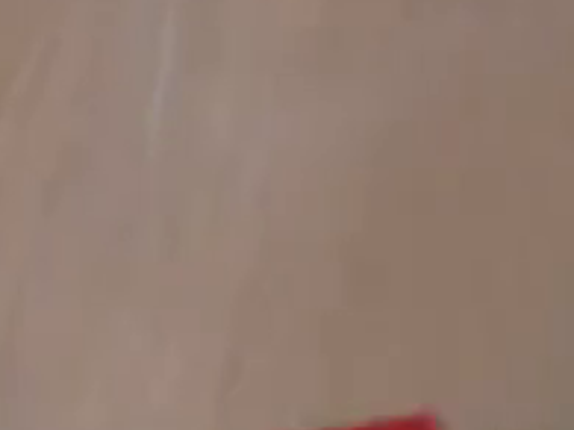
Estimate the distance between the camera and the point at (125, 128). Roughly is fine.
152 mm.

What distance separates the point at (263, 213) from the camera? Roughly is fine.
144 mm.

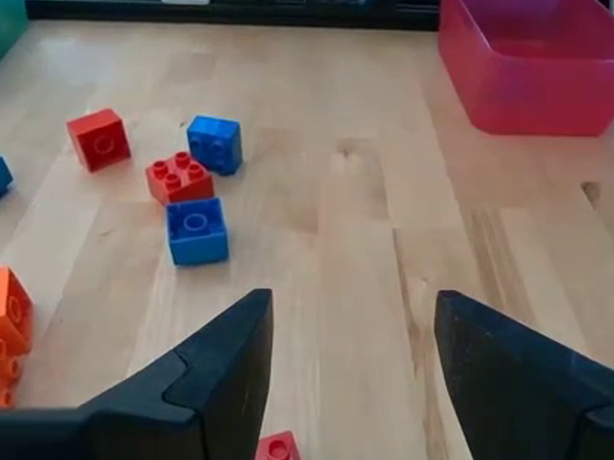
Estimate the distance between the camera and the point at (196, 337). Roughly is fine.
81 mm.

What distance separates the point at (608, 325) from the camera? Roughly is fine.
260 mm.

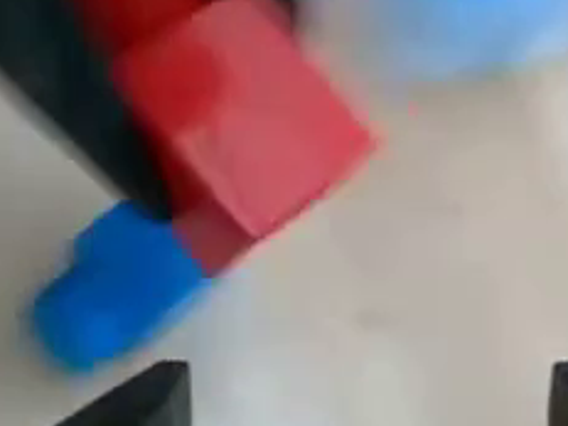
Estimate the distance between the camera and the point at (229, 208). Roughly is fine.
132 mm.

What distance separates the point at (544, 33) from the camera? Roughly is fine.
308 mm.

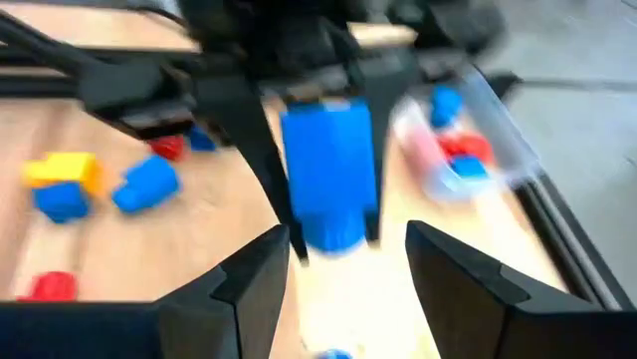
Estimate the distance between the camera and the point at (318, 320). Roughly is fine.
294 mm.

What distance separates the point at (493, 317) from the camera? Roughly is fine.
64 mm.

